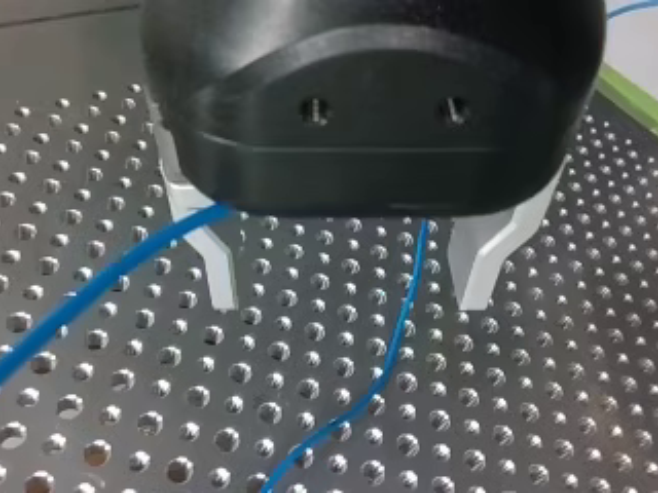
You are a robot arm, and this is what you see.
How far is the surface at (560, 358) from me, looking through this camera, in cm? ~30.3 cm.
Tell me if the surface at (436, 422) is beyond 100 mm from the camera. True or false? True.
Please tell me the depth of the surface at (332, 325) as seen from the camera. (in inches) ~10.8 in.
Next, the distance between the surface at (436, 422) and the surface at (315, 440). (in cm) ~5.7 cm.
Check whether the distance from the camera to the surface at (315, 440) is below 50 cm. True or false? True.
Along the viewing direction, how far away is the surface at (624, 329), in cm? ~33.0 cm.
